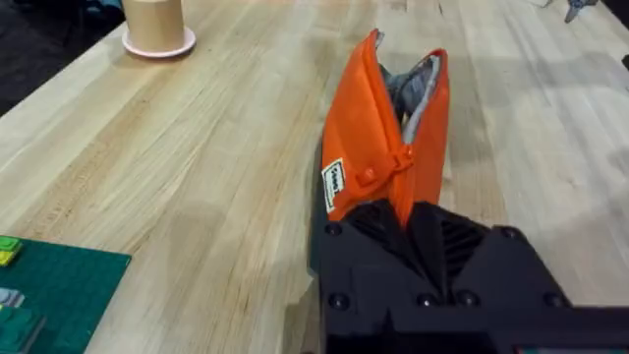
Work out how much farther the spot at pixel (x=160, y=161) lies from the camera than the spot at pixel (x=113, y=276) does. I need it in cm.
7.2 centimetres
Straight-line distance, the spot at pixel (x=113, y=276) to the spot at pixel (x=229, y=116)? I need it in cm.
18.1 centimetres
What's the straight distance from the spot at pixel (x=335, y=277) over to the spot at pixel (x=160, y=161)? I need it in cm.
23.1 centimetres
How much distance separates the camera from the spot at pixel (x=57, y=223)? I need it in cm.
25.2 centimetres
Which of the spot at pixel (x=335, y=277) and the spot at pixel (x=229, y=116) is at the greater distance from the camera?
the spot at pixel (x=229, y=116)
